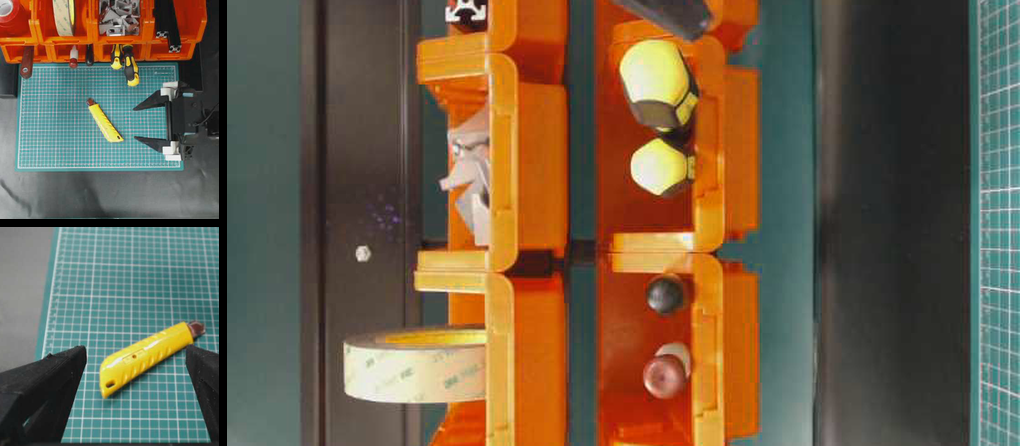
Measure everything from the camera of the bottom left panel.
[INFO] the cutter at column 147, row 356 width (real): 30 mm
